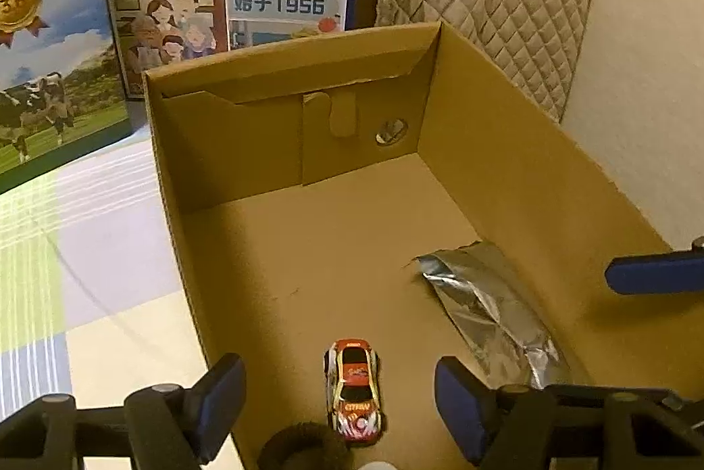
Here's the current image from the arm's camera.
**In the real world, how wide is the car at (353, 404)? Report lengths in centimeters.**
2.9 cm.

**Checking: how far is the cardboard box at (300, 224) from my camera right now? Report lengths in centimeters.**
37.4 cm.

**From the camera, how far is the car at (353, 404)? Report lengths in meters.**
0.270 m.

